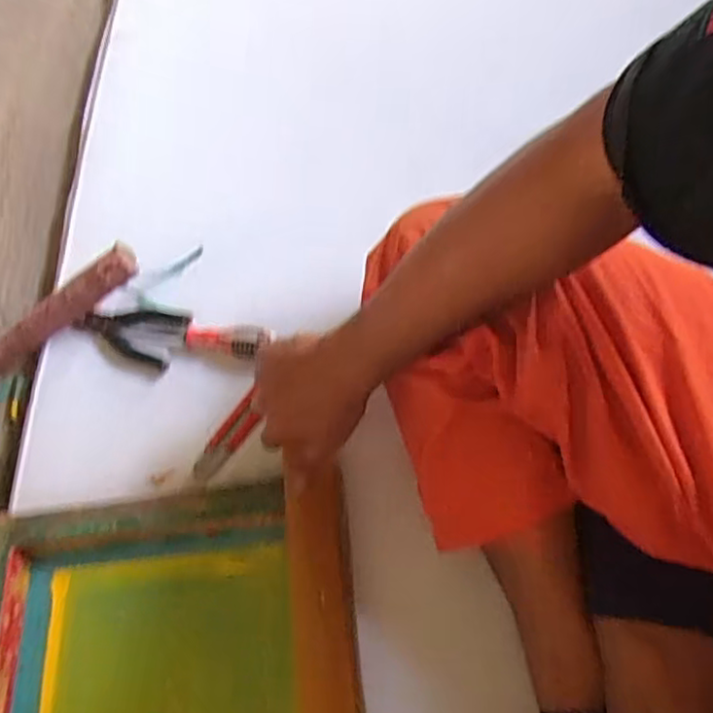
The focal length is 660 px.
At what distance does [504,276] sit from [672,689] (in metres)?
0.302

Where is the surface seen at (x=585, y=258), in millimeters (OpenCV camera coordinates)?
(151, -65, 444)

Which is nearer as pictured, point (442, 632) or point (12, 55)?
point (442, 632)

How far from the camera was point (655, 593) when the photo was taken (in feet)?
1.548

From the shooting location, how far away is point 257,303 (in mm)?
815

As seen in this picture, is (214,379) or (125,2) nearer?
(214,379)

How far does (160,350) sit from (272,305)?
0.153 m

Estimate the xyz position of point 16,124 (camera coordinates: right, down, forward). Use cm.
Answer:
(-50.4, -34.2, 97.5)

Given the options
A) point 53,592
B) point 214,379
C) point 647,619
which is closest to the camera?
point 647,619

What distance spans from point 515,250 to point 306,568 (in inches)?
13.75

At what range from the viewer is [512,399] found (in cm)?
50.5

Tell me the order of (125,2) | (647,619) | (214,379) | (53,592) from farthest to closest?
(125,2) → (214,379) → (53,592) → (647,619)

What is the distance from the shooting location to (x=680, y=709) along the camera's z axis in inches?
17.28

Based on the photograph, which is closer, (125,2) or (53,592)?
(53,592)

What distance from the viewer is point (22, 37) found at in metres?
1.020

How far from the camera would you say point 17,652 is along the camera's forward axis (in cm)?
59.0

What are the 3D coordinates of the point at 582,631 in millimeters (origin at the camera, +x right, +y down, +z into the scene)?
(168, 205, 491)

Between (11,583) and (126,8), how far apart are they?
2.727 ft

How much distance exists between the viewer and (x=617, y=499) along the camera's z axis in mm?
493

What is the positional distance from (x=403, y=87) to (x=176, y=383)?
38.9cm

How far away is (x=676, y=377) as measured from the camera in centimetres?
48.2

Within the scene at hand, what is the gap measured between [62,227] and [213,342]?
0.395 m

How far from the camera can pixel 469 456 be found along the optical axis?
0.528 m
